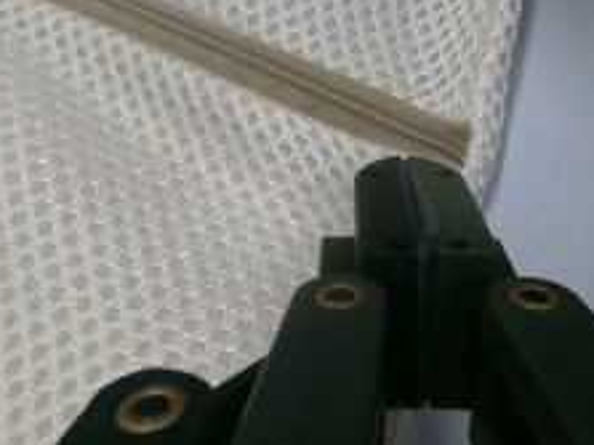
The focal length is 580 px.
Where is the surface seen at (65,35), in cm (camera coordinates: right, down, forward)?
(-5.0, -4.1, 13.3)

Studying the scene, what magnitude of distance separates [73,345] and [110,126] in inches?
1.76

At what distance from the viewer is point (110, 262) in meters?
0.110

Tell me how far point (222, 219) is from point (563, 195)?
7.0 cm

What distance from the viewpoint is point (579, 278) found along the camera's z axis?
10.7 centimetres

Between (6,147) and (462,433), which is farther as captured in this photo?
(6,147)

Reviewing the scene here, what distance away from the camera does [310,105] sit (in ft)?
0.409

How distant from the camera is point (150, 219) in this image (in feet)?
0.374

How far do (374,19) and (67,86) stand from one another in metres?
0.068

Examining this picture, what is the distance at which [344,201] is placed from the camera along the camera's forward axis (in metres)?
0.110

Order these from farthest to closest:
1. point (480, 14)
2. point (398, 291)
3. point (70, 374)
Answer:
point (480, 14) → point (70, 374) → point (398, 291)

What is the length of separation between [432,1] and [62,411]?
0.113 meters

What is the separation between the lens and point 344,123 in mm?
122

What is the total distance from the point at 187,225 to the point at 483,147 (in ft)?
0.201

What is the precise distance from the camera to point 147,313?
0.106 m

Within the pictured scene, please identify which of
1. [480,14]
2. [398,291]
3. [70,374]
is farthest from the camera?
[480,14]

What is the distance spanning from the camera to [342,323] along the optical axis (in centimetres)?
6.7

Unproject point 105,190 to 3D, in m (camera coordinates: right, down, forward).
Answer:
(-0.036, -0.006, 0.116)

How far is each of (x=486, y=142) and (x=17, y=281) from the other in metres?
0.093

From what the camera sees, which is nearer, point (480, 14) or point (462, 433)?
point (462, 433)

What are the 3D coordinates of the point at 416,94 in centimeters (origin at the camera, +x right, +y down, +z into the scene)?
(2.6, -2.8, 12.4)

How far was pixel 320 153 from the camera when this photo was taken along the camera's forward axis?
0.381ft
